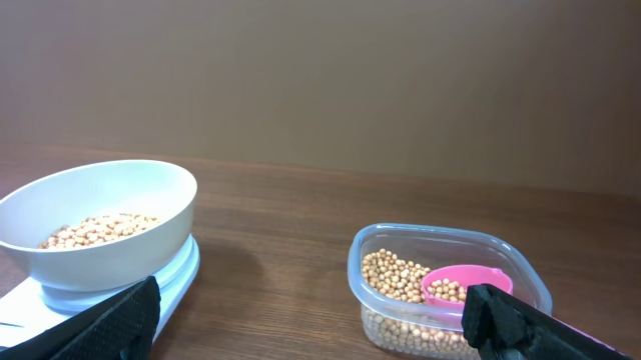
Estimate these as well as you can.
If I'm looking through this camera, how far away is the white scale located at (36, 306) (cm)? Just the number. 28.3
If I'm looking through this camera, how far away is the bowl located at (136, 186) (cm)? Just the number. 37.7
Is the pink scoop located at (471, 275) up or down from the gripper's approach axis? down
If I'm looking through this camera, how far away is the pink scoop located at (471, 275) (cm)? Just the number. 31.0
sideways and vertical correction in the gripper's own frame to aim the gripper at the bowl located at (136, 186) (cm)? left by 21.2, then down by 9.3
